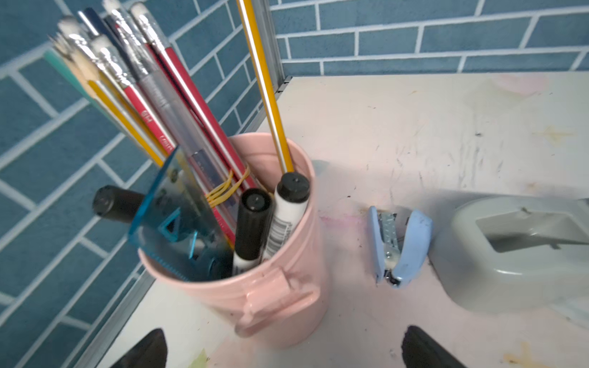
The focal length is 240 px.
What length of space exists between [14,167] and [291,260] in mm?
246

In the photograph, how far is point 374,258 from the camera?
193 mm

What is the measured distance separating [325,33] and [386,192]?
1.013 ft

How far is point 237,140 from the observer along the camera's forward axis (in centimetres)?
16.3

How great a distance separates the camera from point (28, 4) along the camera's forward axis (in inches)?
7.30

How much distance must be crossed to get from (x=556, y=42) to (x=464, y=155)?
0.214m

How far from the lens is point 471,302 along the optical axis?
160 millimetres

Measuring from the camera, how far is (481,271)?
0.141 m

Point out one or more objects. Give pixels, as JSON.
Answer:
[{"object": "pink cup", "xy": [275, 298]}]

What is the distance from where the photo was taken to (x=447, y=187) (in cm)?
24.0

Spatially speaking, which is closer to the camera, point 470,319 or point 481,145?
point 470,319

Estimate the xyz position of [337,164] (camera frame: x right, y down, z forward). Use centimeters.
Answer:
(5.0, -2.0, 28.6)

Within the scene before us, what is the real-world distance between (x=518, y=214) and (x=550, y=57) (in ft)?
0.999

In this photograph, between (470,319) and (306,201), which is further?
(470,319)

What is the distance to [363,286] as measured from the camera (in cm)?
19.1

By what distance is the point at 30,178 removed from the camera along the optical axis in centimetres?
19.7

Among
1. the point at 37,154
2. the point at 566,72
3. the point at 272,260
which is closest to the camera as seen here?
the point at 272,260

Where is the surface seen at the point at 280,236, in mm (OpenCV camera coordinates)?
(-7, 23, 108)
